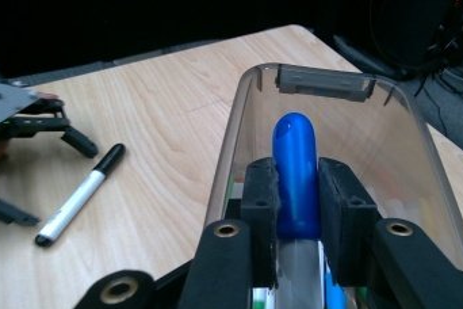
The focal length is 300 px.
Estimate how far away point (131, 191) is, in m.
0.331
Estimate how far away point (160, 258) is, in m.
0.286
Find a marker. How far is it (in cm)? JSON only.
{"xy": [65, 213], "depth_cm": 29.2}
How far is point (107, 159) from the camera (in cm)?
33.8
